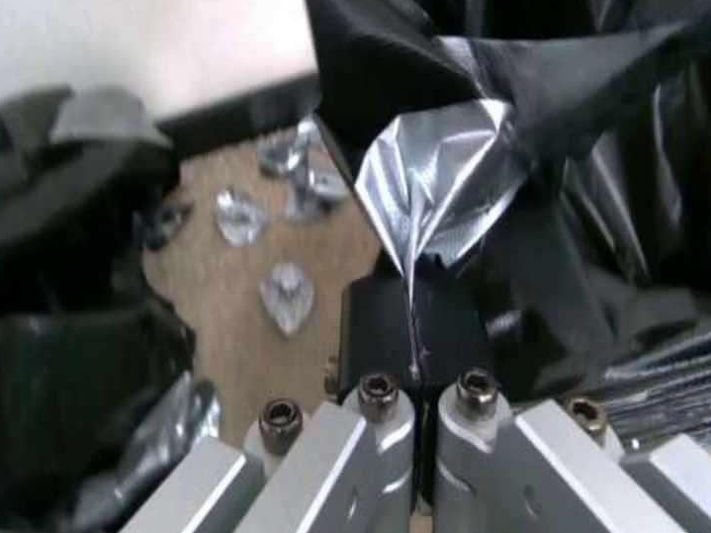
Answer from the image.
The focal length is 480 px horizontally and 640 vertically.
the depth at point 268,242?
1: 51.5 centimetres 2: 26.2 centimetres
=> 1
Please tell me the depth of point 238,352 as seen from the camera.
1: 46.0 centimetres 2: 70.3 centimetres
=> 1
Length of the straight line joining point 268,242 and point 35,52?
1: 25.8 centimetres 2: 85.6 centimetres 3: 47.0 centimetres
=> 1
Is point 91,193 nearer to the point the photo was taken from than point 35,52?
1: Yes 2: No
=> 1
